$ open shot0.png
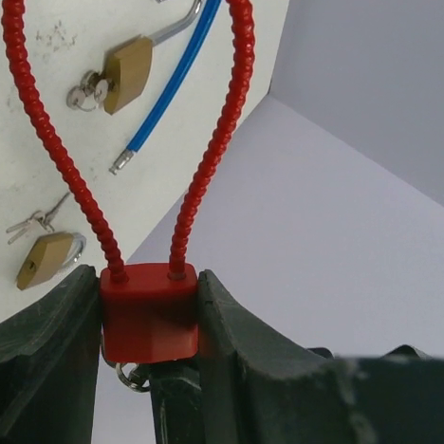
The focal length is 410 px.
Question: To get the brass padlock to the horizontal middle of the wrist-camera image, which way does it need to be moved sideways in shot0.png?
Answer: right

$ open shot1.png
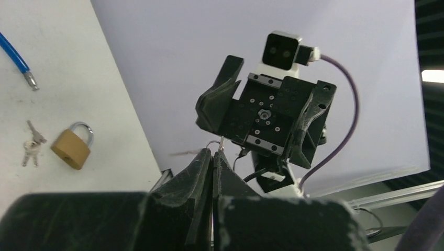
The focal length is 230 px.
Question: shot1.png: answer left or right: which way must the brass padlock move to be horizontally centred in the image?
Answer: right

